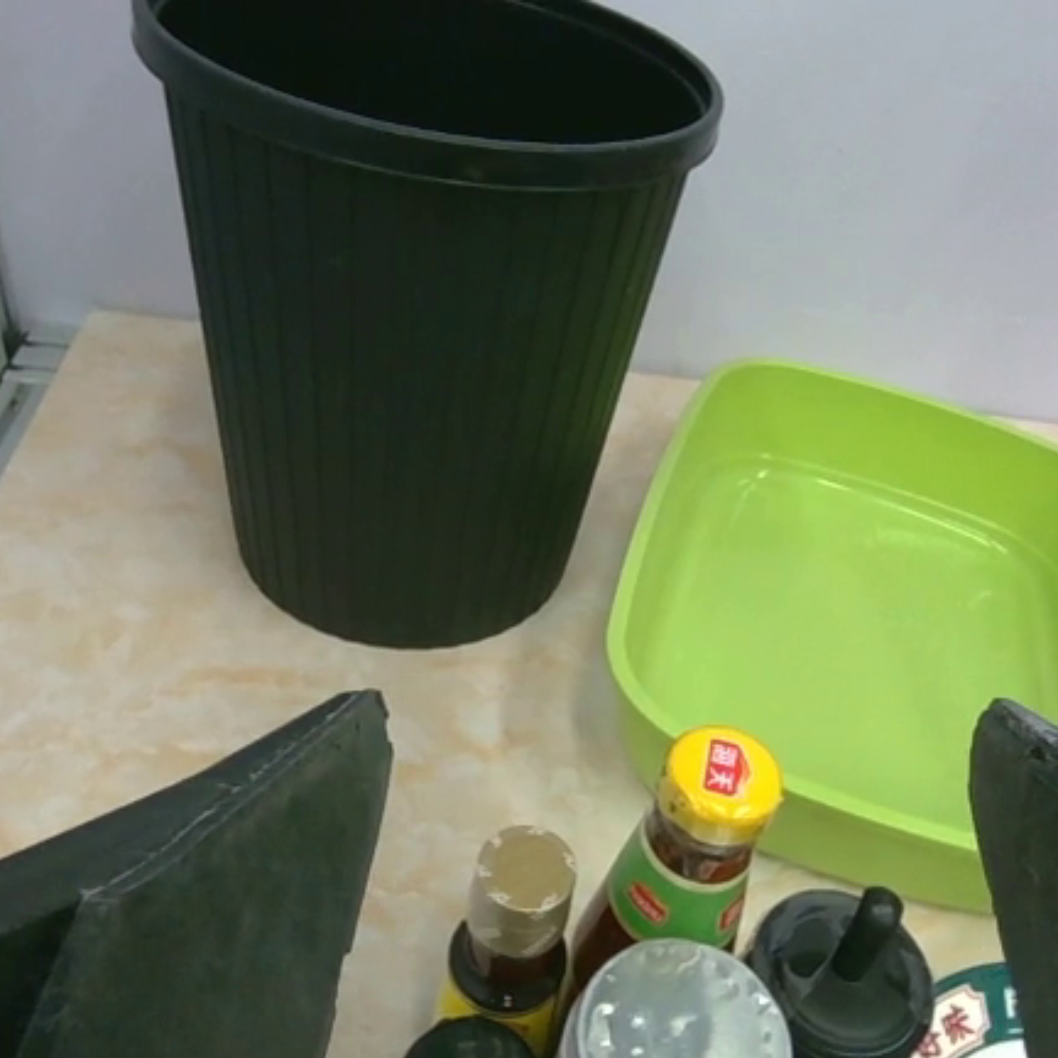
After img = np.flipud(img), which side of the yellow-capped sauce bottle at (669, 895) is the black-lidded jar at (836, 956) on, left or right?

Right

With x increasing to the right across the image, is the x-coordinate of the black-lidded jar at (836, 956) greater than that of the yellow-capped sauce bottle at (669, 895)?

Yes

To retreat from the gold cap at (718, 784), should a gripper at the image's centre head right or left in the picture?

Left

To centre the gold cap at (718, 784) in view, should the wrist camera pan right or left?

Right

